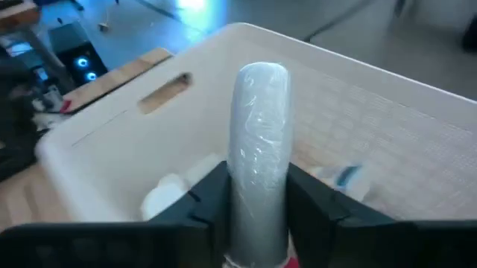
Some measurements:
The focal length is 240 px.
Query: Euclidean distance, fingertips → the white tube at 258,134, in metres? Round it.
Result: Around 0.03 metres.
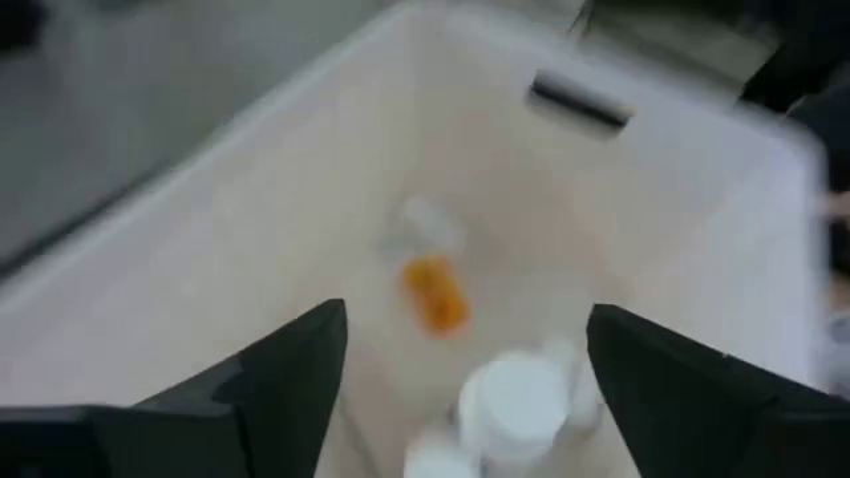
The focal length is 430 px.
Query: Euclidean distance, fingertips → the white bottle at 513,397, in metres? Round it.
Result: Around 0.15 metres.
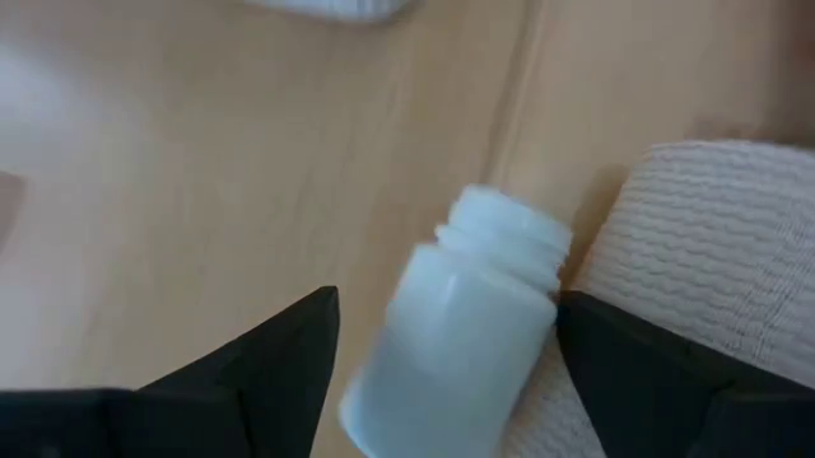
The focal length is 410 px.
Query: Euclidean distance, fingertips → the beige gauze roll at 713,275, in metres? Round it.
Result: Around 0.06 metres.
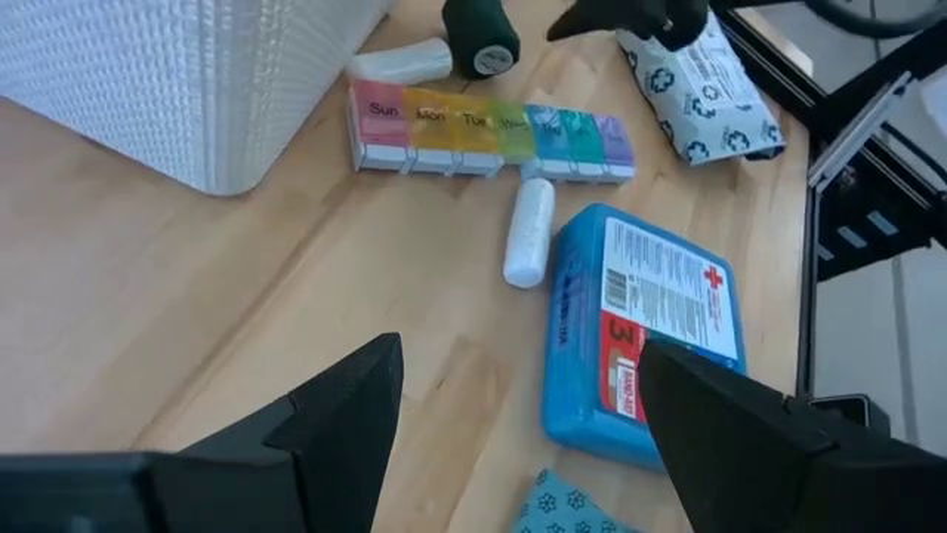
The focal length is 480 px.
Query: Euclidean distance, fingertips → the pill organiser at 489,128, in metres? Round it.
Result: Around 0.25 metres.
